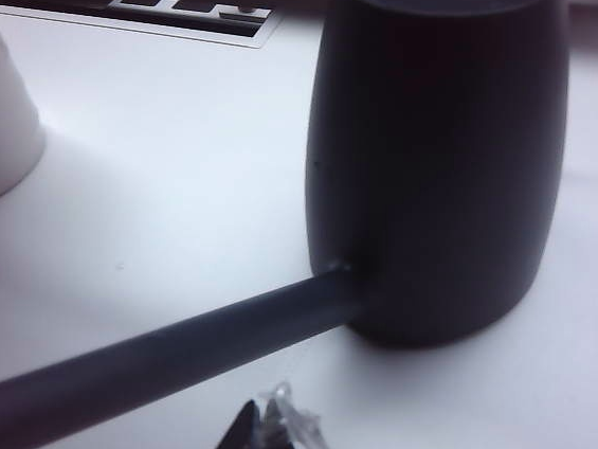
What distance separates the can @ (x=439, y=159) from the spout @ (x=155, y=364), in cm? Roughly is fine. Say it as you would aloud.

Twelve centimetres.

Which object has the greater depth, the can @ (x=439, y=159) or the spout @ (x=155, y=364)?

The can.

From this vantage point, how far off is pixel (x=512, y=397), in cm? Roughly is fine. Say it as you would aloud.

Twenty-four centimetres.

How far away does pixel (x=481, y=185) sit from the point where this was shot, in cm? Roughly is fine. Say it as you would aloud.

Nineteen centimetres.

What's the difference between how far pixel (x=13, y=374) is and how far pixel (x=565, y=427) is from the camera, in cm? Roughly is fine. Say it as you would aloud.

Six centimetres.

